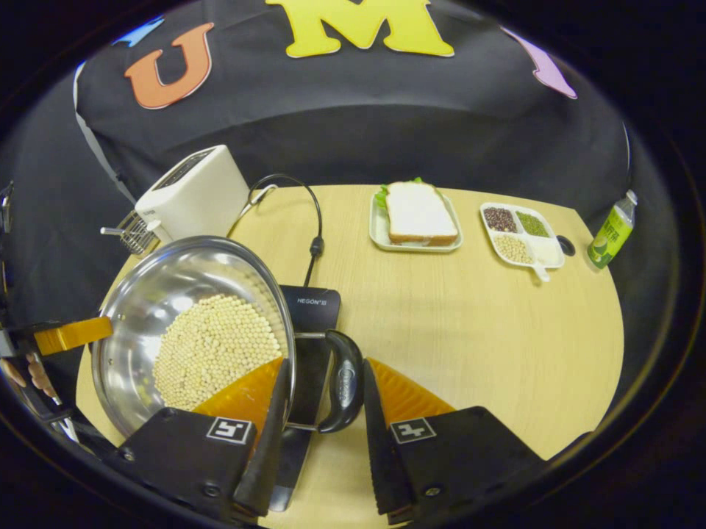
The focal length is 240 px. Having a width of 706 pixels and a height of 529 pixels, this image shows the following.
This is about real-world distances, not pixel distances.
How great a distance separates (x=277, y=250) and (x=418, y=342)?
279mm

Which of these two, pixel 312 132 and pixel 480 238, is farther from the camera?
pixel 312 132

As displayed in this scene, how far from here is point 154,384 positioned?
172 mm

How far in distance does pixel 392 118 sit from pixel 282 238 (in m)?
0.386

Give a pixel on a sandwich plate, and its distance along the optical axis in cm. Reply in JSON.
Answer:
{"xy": [415, 217], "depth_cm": 36.4}

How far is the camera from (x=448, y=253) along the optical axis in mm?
356

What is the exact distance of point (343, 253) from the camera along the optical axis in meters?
0.377

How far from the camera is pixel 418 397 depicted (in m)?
0.093

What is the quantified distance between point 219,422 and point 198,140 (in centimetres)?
68.5

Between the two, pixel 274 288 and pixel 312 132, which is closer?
pixel 274 288

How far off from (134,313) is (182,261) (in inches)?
4.32

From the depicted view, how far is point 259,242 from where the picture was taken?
0.412 meters

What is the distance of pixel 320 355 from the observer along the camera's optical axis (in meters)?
0.211

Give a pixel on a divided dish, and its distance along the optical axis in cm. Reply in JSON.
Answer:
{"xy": [522, 234], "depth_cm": 34.7}

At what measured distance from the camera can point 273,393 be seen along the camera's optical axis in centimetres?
9.5

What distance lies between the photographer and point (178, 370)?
18.6cm

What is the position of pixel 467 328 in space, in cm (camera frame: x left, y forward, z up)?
(-15.1, 27.4, -9.1)

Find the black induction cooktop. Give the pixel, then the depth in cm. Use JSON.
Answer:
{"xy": [309, 312], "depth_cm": 25.2}

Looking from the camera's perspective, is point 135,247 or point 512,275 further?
point 135,247

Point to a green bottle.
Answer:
[612,231]

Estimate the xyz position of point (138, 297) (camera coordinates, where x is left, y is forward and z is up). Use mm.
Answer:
(262, 200, -45)
